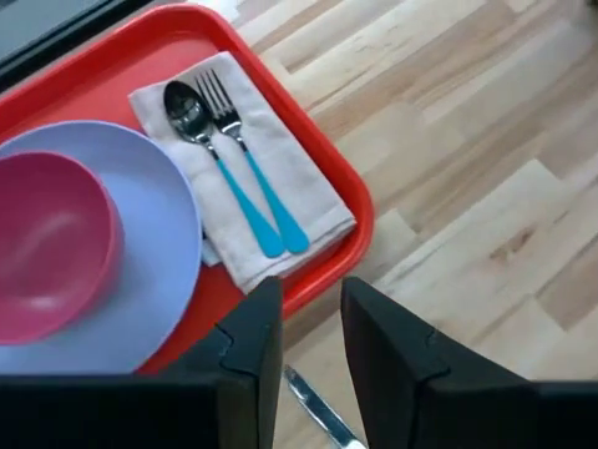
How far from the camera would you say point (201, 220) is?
Estimated at 37.7 centimeters.
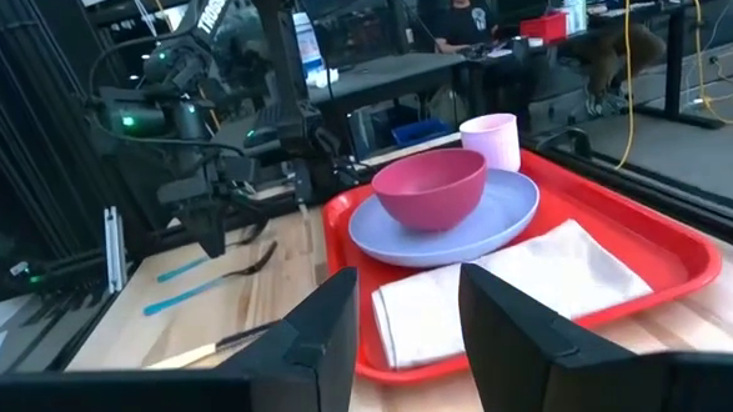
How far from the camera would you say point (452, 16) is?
Estimated at 318.0 centimeters.
